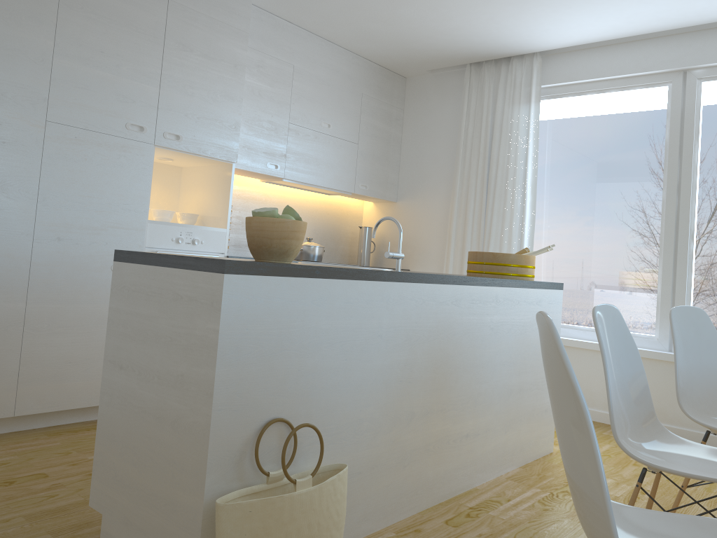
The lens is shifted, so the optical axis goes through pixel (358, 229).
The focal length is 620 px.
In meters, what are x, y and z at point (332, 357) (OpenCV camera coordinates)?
(-0.08, 0.42, 2.06)

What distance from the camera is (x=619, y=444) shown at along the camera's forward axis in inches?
70.4

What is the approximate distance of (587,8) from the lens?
13.0 ft

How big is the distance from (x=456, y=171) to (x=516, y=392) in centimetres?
244

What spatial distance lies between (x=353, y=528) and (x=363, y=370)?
1.80 ft

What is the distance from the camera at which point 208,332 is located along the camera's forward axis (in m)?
1.73

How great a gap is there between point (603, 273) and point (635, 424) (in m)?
2.65

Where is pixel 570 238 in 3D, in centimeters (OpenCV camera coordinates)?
(160, 7, 468)

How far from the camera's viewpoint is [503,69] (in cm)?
500

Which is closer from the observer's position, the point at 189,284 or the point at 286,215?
the point at 189,284

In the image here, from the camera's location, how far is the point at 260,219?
6.49 ft

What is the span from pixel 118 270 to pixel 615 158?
368 centimetres

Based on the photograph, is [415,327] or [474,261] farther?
[474,261]

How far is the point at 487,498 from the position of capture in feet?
8.81

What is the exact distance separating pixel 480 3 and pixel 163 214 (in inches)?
95.9

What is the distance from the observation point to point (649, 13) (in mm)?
3955

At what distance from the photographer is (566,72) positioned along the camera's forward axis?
15.5 ft

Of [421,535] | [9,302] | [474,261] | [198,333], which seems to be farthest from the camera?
[474,261]

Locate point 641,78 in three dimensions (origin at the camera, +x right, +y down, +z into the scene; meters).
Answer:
(2.02, -1.08, 4.42)

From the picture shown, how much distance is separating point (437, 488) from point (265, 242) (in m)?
1.35

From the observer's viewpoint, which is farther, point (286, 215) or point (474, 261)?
point (474, 261)

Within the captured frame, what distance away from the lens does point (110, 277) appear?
11.0 feet

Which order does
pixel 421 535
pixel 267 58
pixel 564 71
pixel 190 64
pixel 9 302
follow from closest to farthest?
pixel 421 535 → pixel 9 302 → pixel 190 64 → pixel 267 58 → pixel 564 71
